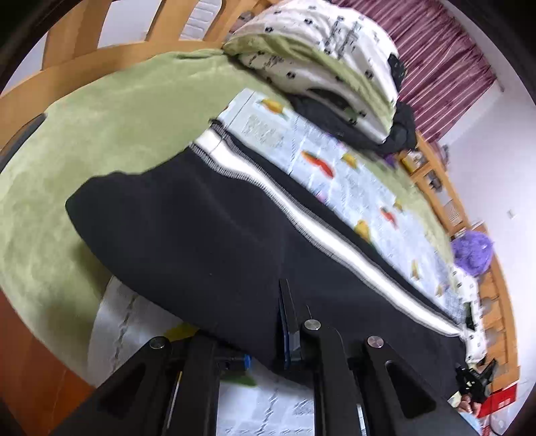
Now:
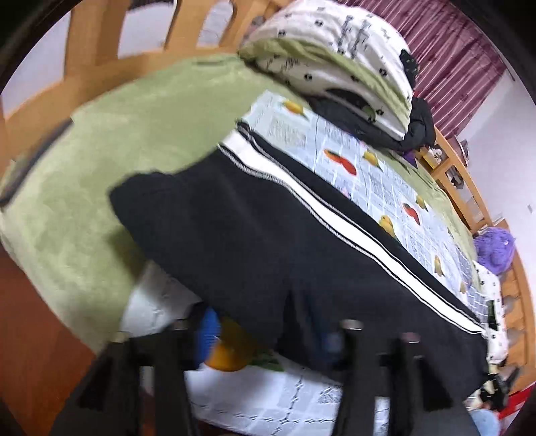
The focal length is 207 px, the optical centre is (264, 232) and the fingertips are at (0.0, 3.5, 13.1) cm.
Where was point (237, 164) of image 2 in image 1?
[210, 165]
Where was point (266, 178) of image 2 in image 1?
[242, 179]
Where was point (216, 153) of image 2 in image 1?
[187, 152]
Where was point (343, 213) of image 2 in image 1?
[320, 217]
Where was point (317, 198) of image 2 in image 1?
[294, 201]
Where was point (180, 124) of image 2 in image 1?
[154, 121]
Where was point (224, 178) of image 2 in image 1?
[199, 179]
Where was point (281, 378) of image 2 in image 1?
[255, 392]
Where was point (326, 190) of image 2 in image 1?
[301, 193]
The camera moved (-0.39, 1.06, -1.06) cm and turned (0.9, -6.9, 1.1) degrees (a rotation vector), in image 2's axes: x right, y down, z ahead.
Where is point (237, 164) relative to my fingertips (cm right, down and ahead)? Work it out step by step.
Match in image 1: (210, 165)
Lens distortion: small
With the camera's turn undone = (210, 165) rotated by (-0.9, 6.9, -1.1) degrees = (235, 171)
Disparity in y = 171 - 164 = 7 px, too small to triangulate
Estimated depth ≈ 20.8 cm
Right of the camera ≈ -2.8 cm
Down from the camera ≈ -7.2 cm
Offset = (right, down, depth) - fingertips = (-2.8, -7.2, 20.8) - (0.0, 3.5, 13.1) = (-2.8, -10.7, 7.7) cm
If I closed now, would that point be between the fingertips? no
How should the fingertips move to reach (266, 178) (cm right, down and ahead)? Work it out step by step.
Match in image 1: (242, 179)
Lens distortion: small
With the camera's turn undone = (242, 179) rotated by (-0.9, 6.9, -1.1) degrees = (266, 183)
Disparity in y = 183 - 178 = 5 px, too small to triangulate
Estimated depth ≈ 21.8 cm
Right of the camera ≈ 0.2 cm
Down from the camera ≈ -5.9 cm
Offset = (right, down, depth) - fingertips = (0.2, -5.9, 21.8) - (0.0, 3.5, 13.1) = (0.2, -9.4, 8.7) cm
If I closed now, would that point be between the fingertips? no
